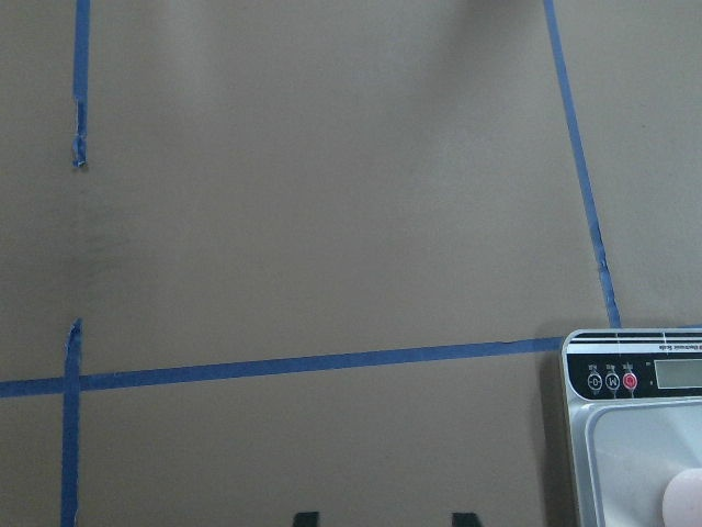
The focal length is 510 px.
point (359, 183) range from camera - 15.6 inches
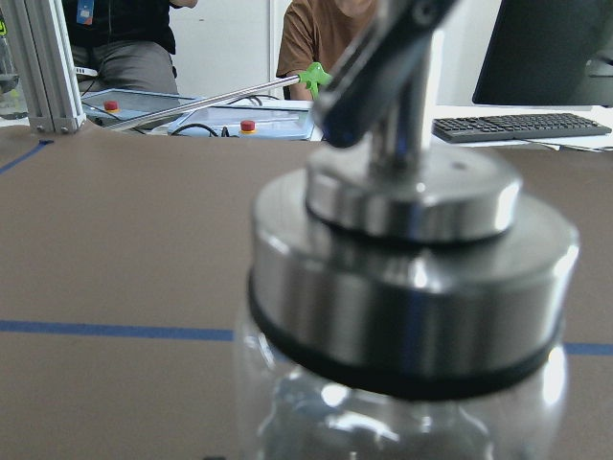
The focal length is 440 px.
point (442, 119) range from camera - 42.7 inches
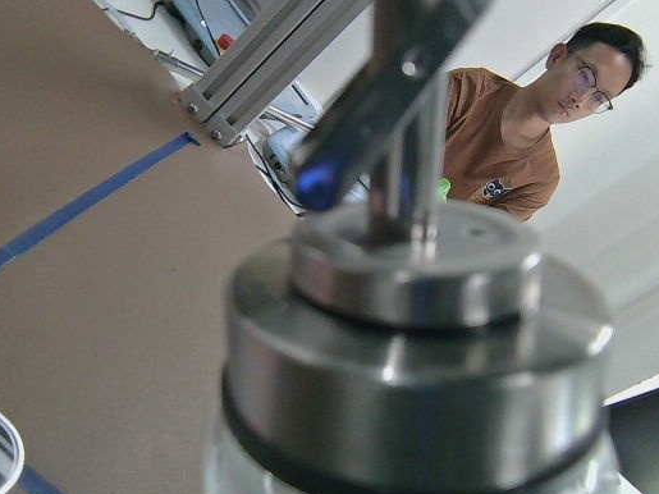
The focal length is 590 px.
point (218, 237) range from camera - 19.5 inches
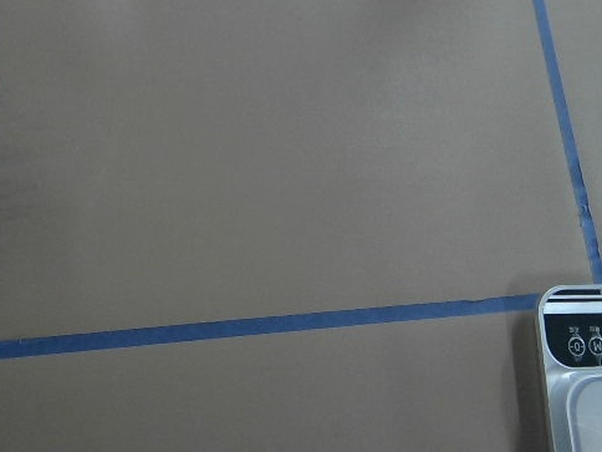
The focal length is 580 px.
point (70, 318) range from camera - 13.0 inches
